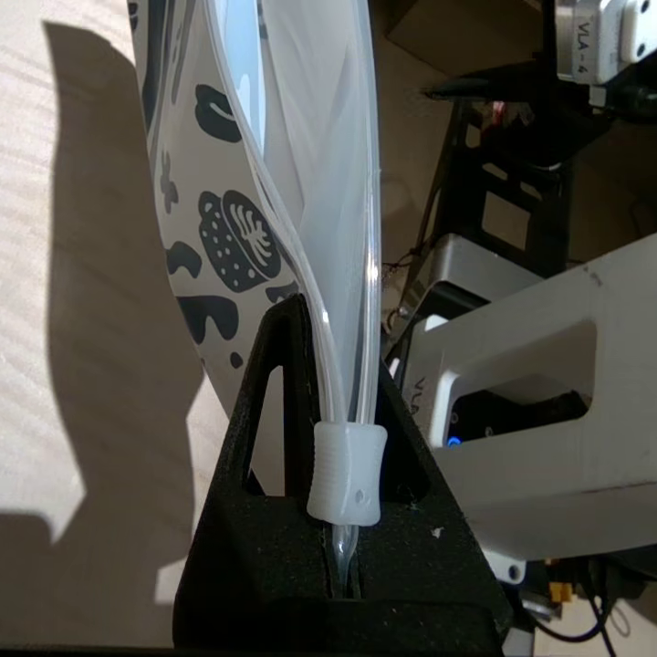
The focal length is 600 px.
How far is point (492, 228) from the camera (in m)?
0.57
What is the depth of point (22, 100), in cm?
26.0
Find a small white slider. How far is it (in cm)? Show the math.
Location: (347, 475)
Endpoints: (342, 526), (350, 421)
Size in pixels = √((350 - 342)² + (526 - 421)²) = 105 px
True size ≈ 1.4 cm
Depth = focal length × true size / size in pixels = 600 × 1.4 / 105 = 8.0 cm
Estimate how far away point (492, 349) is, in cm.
41.3
